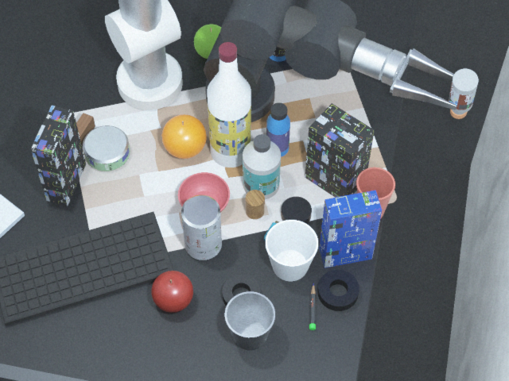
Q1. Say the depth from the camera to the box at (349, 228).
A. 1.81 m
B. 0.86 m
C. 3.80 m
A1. A.

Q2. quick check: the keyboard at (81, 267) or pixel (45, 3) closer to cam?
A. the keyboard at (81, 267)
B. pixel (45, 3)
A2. A.

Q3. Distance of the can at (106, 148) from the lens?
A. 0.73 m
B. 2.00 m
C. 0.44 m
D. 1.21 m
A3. B.

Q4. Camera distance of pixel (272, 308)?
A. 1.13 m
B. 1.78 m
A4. B.

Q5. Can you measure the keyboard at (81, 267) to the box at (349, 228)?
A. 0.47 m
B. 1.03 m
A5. A.

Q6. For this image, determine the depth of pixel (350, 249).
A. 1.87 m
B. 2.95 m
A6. A.

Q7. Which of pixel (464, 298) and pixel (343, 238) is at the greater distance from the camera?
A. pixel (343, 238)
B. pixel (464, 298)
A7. B.

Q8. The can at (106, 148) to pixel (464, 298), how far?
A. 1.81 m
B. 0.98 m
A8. B.

